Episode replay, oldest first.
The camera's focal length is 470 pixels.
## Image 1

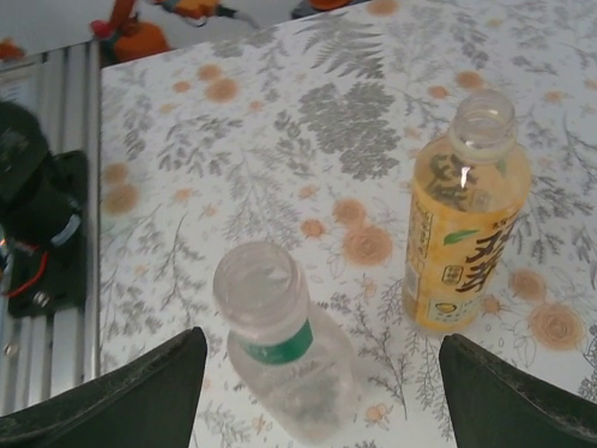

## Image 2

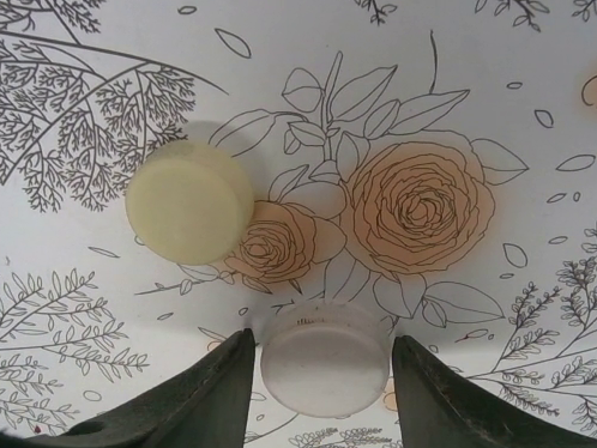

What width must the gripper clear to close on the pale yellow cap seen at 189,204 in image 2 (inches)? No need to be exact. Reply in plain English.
To grasp the pale yellow cap seen at 189,204 in image 2, the gripper must open about 1 inch.
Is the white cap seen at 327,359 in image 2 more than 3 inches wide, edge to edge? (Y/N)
N
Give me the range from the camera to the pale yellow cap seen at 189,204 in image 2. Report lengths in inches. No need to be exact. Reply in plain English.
Measured from the camera, the pale yellow cap seen at 189,204 in image 2 is 4 inches away.
